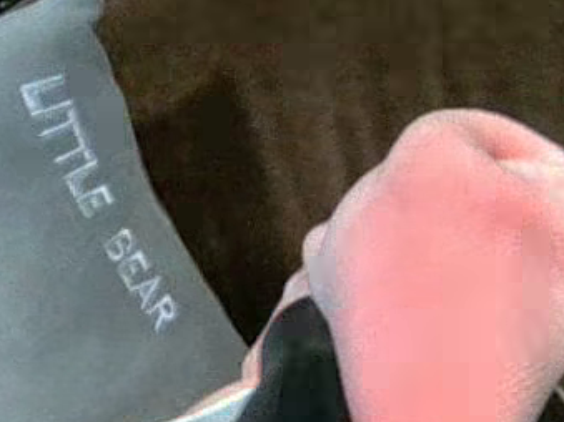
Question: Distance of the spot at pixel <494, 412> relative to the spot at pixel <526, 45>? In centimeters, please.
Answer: 37.3

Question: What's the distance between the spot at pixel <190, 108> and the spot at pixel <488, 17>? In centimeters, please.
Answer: 20.2

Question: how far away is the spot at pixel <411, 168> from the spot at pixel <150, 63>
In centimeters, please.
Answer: 42.6

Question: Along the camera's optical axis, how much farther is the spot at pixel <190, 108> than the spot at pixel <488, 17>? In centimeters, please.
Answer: 6.8

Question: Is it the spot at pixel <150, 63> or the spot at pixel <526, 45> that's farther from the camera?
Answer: spot at pixel <150, 63>

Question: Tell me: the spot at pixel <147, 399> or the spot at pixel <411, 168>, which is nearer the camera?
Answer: spot at pixel <411, 168>

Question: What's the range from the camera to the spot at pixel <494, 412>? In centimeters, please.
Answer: 5.8

